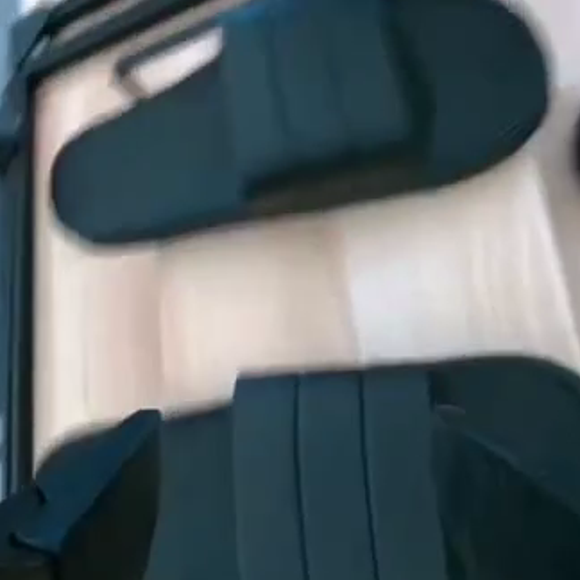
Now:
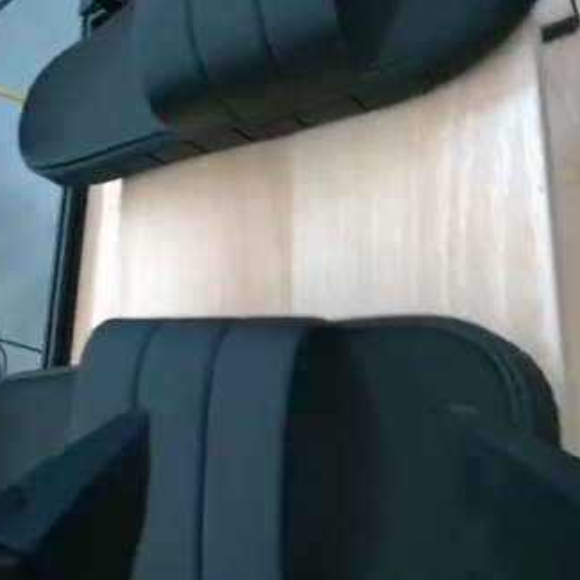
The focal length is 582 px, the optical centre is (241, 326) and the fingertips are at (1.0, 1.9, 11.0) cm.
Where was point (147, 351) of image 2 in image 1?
[299, 405]
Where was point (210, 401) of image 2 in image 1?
[365, 435]
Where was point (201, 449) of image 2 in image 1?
[362, 473]
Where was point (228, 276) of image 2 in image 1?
[290, 328]
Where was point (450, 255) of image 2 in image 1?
[492, 306]
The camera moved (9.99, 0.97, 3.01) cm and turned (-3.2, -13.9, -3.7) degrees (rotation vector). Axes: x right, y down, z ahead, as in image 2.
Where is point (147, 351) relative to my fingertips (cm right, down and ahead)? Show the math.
Same point in image 1: (299, 405)
Lens distortion: small
Without the rotation = (299, 405) rotated by (3.2, 13.9, 3.7) degrees = (443, 384)
Parallax in x = 443 - 147 = 296 px
Pixels from centre = 443 - 241 = 202 px
Depth = (focal length * move right - pixels from centre * move ahead) / parallax = (582 * 9.99 - 202 * 3.01) / 296 = (5814.18 - 608.02) / 296 = 5206.16 / 296 = 17.6 cm
Right of the camera = (x - centre x) * depth / focal length = (147 - 241) * 17.6 / 582 = -2.8 cm
Down from the camera = (y - centre y) * depth / focal length = (351 - 326) * 17.6 / 582 = 0.8 cm
From the fingertips = (right, down, depth) - fingertips = (-2.8, 0.8, 17.6) - (1.0, 1.9, 11.0) = (-3.8, -1.1, 6.6) cm
Between the fingers? no
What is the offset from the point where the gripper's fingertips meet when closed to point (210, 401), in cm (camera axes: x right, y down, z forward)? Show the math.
Same point in image 1: (365, 435)
Lens distortion: small
Without the rotation = (365, 435) rotated by (3.2, 13.9, 3.7) degrees = (515, 422)
Parallax in x = 515 - 210 = 305 px
Pixels from centre = 515 - 241 = 274 px
Depth = (focal length * move right - pixels from centre * move ahead) / parallax = (582 * 9.99 - 274 * 3.01) / 305 = (5814.18 - 824.74) / 305 = 4989.44 / 305 = 16.4 cm
Right of the camera = (x - centre x) * depth / focal length = (210 - 241) * 16.4 / 582 = -0.9 cm
Down from the camera = (y - centre y) * depth / focal length = (401 - 326) * 16.4 / 582 = 2.1 cm
From the fingertips = (right, down, depth) - fingertips = (-0.9, 2.1, 16.4) - (1.0, 1.9, 11.0) = (-1.9, 0.2, 5.4) cm
Between the fingers? no
